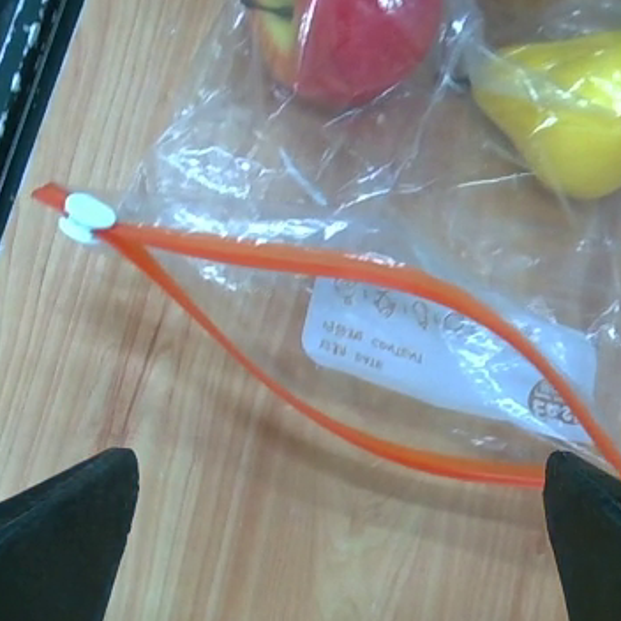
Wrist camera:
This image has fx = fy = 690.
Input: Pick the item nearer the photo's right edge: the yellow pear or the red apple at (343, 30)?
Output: The yellow pear
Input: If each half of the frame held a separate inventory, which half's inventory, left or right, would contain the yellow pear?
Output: Right
